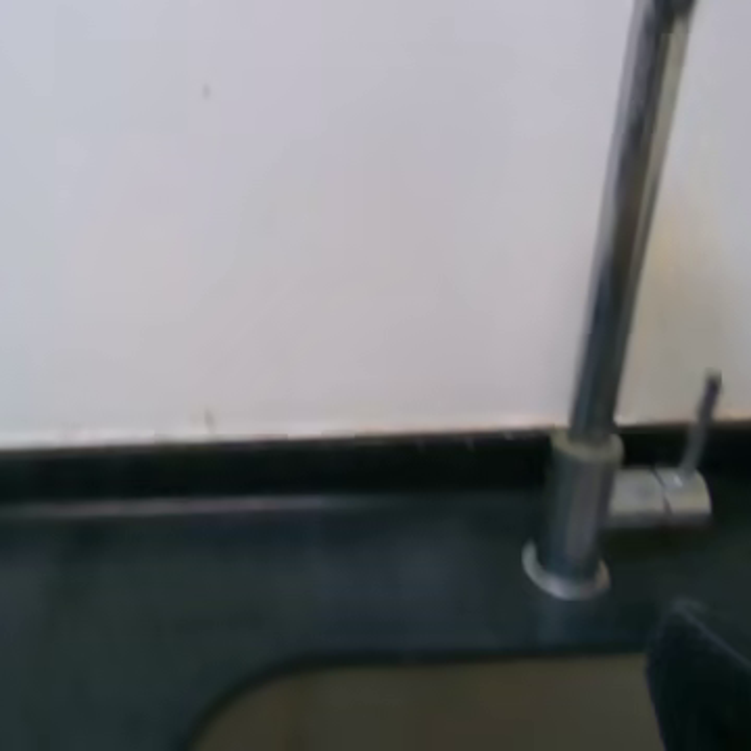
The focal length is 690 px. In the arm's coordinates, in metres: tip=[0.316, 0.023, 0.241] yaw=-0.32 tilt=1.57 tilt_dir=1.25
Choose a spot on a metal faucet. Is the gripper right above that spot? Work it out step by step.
Metal faucet: pixel (612, 313)
Going straight down, the gripper lands: below the image
Gap right in the image ~ 0.142 m
Gap up in the image ~ 0.264 m
Image right, in the arm's axes = (cos(yaw), sin(yaw)) = (cos(-0.32), sin(-0.32)) = (0.949, -0.315)
Image up, in the arm's axes = (-sin(yaw), cos(yaw)) = (0.315, 0.949)
Move = gap right * image right + gap up * image up = 0.142 * (0.949, -0.315) + 0.264 * (0.315, 0.949) = (0.218, 0.206) m
Goal = tip + move = (0.316, 0.023) + (0.218, 0.206) = (0.534, 0.229) m
Length of the move = sqrt(0.218**2 + 0.206**2) = 0.300 m
Lined up (within 0.02 m)? 0.300 >= 0.02, so no
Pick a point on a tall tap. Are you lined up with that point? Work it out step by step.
Tall tap: pixel (618, 272)
Going straight down, the gripper lands: below the image
Gap right in the image ~ 0.144 m
Gap up in the image ~ 0.266 m
Image right, in the arm's axes = (cos(yaw), sin(yaw)) = (cos(-0.32), sin(-0.32)) = (0.949, -0.315)
Image up, in the arm's axes = (-sin(yaw), cos(yaw)) = (0.315, 0.949)
Move = gap right * image right + gap up * image up = 0.144 * (0.949, -0.315) + 0.266 * (0.315, 0.949) = (0.220, 0.207) m
Goal = tip + move = (0.316, 0.023) + (0.220, 0.207) = (0.536, 0.230) m
Length of the move = sqrt(0.220**2 + 0.207**2) = 0.302 m
Lined up (within 0.02 m)? 0.302 >= 0.02, so no
